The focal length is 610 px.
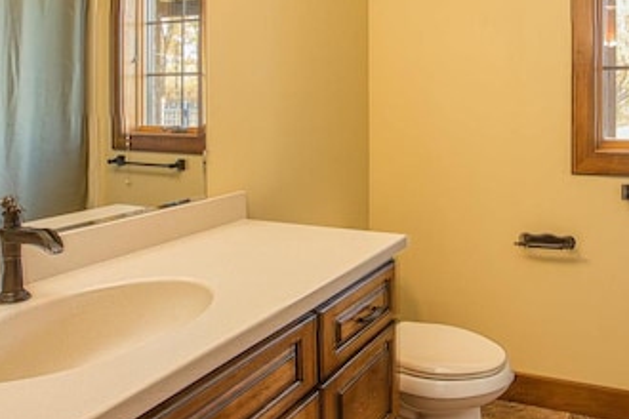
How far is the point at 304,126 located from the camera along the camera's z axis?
2.28 meters

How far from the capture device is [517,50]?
2388 millimetres

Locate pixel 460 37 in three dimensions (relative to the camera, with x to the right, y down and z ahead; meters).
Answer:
(0.62, -0.73, 2.50)

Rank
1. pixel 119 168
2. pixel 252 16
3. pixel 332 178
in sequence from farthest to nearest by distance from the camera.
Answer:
pixel 332 178 > pixel 252 16 > pixel 119 168

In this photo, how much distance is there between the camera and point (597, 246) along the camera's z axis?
2.36 m

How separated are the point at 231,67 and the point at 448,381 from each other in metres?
1.19

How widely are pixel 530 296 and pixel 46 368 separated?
1.90 m

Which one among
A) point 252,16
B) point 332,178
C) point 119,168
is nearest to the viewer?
point 119,168

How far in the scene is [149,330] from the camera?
4.43 feet

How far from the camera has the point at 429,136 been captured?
264 cm

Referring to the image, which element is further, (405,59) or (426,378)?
(405,59)

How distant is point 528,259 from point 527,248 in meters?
0.05

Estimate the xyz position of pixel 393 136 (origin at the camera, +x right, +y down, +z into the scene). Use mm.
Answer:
(362, -332, 2728)

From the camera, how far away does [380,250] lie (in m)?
1.54

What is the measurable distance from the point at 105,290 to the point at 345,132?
1.45 meters

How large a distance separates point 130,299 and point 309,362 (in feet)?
1.30

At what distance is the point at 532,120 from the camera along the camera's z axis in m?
2.40

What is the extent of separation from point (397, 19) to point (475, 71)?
0.43 m

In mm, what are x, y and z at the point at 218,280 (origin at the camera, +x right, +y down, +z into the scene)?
(-192, 144, 1330)

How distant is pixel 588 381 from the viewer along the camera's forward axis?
246 centimetres

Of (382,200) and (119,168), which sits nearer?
(119,168)

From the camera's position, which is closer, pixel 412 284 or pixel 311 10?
pixel 311 10

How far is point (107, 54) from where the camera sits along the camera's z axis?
5.24 ft
